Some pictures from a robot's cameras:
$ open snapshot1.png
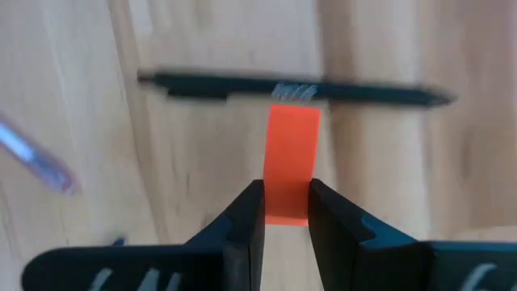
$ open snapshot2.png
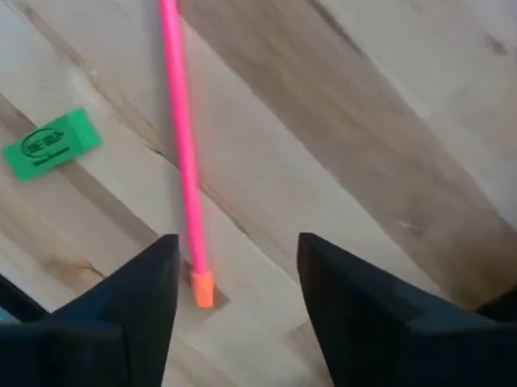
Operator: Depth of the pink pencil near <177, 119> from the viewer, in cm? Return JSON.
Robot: {"result_cm": 17.0}
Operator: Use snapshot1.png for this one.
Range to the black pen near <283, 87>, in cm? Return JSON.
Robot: {"result_cm": 12.5}
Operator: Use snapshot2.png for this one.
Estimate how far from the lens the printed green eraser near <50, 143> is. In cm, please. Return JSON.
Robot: {"result_cm": 18.0}
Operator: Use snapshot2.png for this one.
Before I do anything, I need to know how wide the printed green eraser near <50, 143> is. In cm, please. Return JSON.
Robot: {"result_cm": 2.0}
